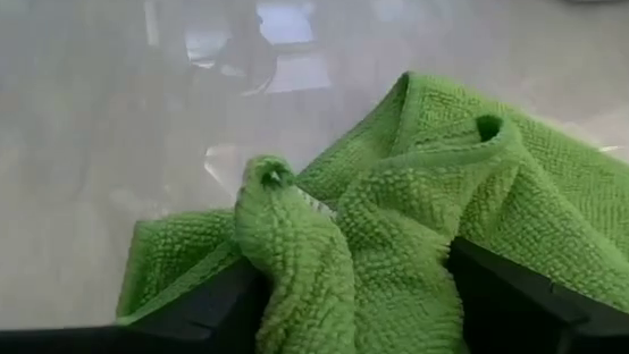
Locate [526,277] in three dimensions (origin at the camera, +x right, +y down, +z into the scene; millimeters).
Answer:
(45, 21, 75)

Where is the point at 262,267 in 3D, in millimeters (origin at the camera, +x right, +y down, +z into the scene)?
(-11, 20, 80)

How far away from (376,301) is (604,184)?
0.097 m

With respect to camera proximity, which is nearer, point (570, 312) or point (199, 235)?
point (570, 312)

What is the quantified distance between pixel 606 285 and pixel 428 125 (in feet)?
0.211

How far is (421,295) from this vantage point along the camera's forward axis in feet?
0.285

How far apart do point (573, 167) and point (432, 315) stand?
83 millimetres

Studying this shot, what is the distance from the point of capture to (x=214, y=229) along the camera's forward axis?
10.5cm

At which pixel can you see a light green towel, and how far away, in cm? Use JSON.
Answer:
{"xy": [418, 188], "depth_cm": 9.3}

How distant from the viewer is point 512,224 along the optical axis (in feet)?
0.333

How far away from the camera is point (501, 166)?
0.100 metres

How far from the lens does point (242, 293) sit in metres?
0.070

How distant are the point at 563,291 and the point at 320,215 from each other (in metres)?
0.053

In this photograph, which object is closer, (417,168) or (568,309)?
(568,309)

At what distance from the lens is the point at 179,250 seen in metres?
0.103

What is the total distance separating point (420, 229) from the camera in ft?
0.306

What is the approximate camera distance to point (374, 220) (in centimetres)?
9.4

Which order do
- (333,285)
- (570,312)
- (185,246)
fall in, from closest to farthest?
(570,312), (333,285), (185,246)
